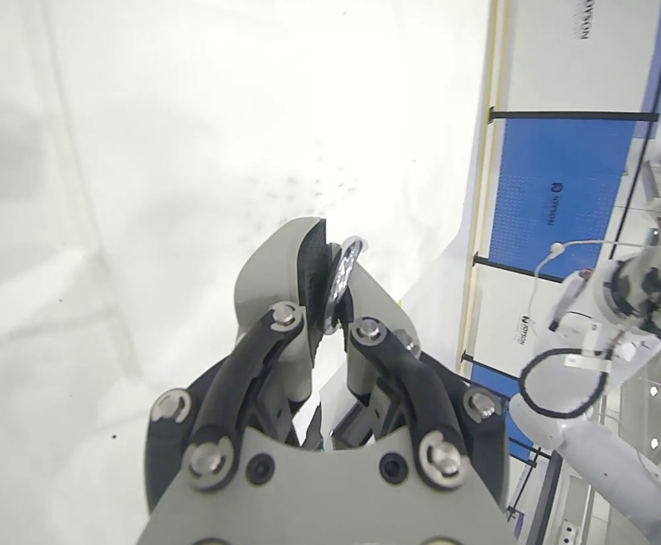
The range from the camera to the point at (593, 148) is 242 centimetres.
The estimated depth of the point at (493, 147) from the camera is 295 centimetres.
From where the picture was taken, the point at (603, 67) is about 212 centimetres away.
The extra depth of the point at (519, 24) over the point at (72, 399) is 217 centimetres.
